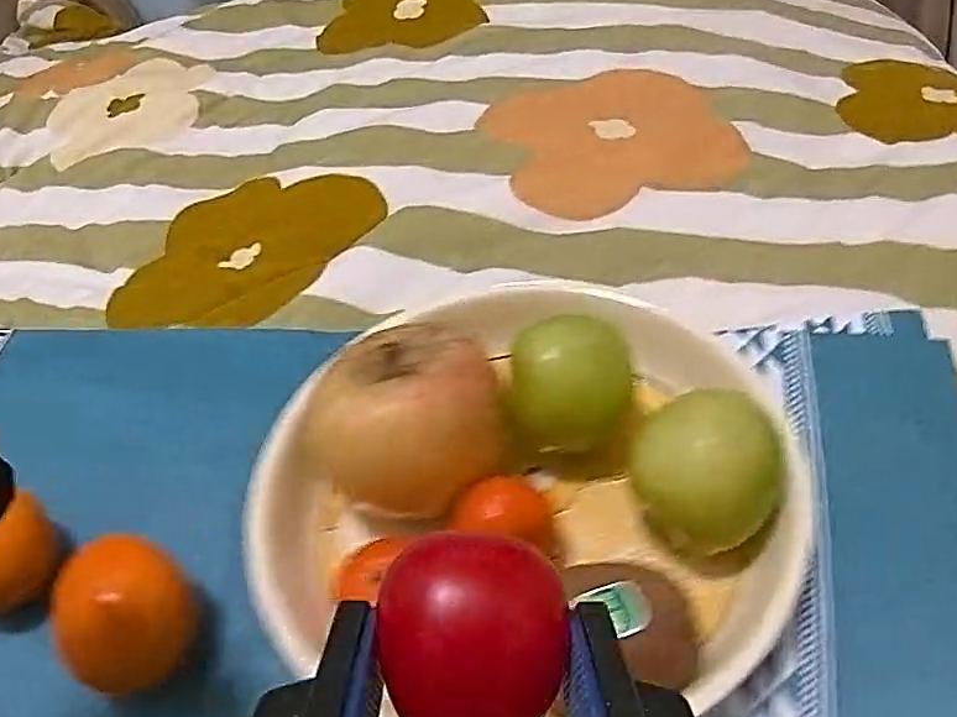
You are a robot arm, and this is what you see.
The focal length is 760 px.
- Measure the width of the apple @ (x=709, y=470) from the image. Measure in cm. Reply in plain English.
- Edge to edge, the apple @ (x=709, y=470) spans 5.2 centimeters.
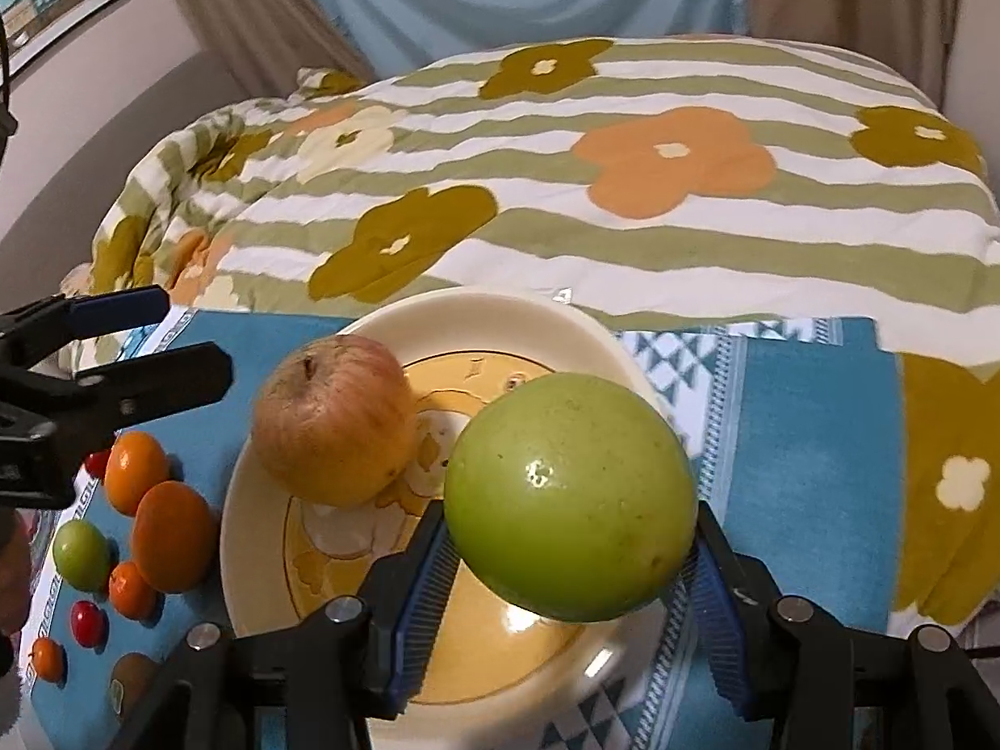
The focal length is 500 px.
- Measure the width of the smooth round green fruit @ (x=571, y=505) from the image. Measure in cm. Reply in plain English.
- Edge to edge, the smooth round green fruit @ (x=571, y=505) spans 4.9 centimeters.
